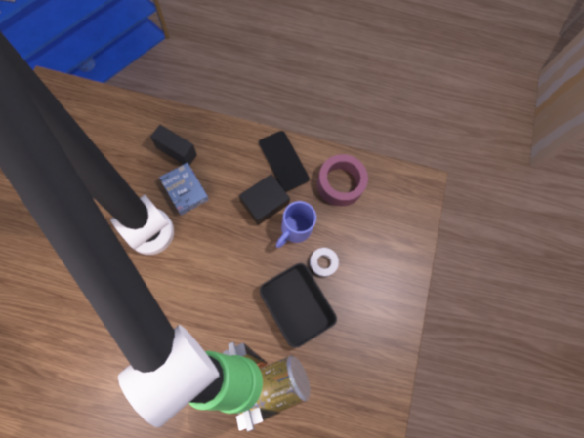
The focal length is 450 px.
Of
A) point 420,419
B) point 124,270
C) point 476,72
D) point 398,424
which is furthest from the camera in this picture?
point 476,72

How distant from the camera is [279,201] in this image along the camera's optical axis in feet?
3.205

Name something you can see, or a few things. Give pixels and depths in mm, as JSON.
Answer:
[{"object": "tray", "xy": [298, 305], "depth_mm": 963}, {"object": "phone", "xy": [283, 161], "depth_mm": 1044}, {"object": "box", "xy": [265, 199], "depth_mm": 976}]

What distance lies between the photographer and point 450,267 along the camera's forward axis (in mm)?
1763

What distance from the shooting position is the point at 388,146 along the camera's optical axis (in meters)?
1.888

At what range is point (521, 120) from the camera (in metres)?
1.963

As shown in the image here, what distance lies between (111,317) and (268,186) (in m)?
0.566

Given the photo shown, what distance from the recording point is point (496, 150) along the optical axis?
1.915 metres

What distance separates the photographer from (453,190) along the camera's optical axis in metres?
1.853

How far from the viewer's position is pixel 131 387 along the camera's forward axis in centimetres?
47.4

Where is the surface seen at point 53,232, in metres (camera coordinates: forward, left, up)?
(0.437, 0.233, -0.013)

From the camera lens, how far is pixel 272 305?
95.9 cm

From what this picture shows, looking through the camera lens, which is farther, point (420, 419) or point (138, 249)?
point (420, 419)

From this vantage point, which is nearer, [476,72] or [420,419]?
[420,419]

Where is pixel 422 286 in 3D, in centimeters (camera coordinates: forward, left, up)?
(99.4, -28.9, -14.9)

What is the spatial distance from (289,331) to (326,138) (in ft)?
3.638

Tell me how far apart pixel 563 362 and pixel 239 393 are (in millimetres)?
1588

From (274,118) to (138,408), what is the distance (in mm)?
1556
